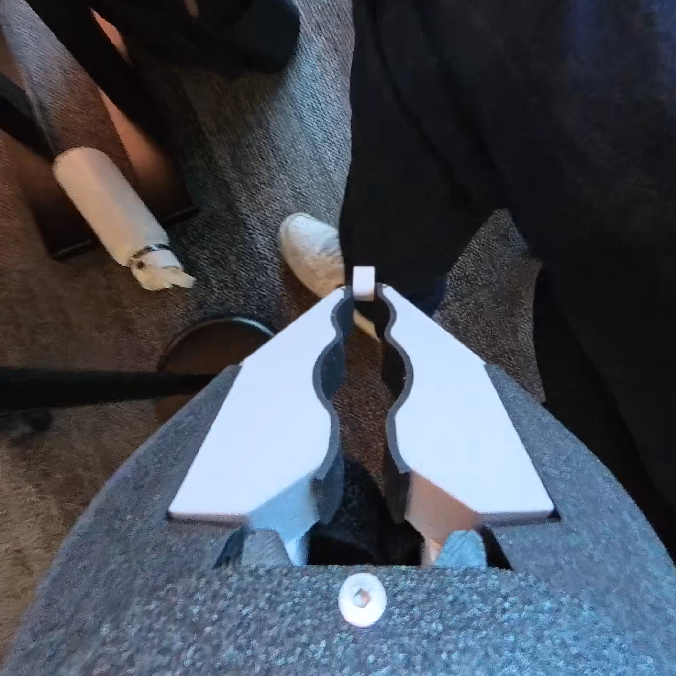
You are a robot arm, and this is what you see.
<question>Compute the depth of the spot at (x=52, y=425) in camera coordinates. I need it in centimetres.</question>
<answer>about 69.8 centimetres</answer>
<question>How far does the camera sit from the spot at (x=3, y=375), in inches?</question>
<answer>about 9.2 inches</answer>
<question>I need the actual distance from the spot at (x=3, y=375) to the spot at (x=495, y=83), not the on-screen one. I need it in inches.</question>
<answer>about 11.9 inches</answer>
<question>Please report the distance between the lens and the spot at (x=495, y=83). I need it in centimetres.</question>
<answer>about 17.8 centimetres</answer>
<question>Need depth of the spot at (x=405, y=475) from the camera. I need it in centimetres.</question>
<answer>about 7.0 centimetres</answer>
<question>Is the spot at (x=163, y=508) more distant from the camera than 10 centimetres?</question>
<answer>no</answer>
